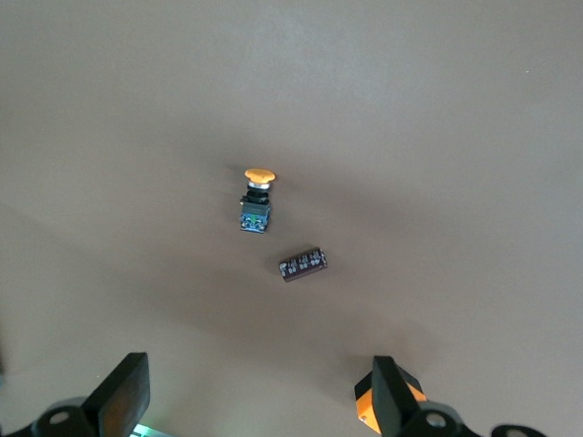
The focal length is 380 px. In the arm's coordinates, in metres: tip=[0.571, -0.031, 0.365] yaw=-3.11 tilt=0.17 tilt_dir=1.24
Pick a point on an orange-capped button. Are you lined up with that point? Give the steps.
Orange-capped button: pixel (257, 198)
Where the gripper would land: (294, 196)
Gap right in the picture: about -0.046 m
Gap up in the picture: about 0.002 m
Picture right, in the arm's axes = (cos(yaw), sin(yaw)) = (cos(-3.11), sin(-3.11)) = (-1.000, -0.032)
Picture up, in the arm's axes = (-sin(yaw), cos(yaw)) = (0.032, -1.000)
Move = gap right * picture right + gap up * picture up = -0.046 * (-1.000, -0.032) + 0.002 * (0.032, -1.000) = (0.046, -0.001) m
Target = tip + move = (0.571, -0.031) + (0.046, -0.001) = (0.617, -0.032) m
Length of the move = sqrt(0.046^2 + (-0.001)^2) = 0.046 m
Lined up (within 0.02 m)? 0.046 >= 0.02, so no
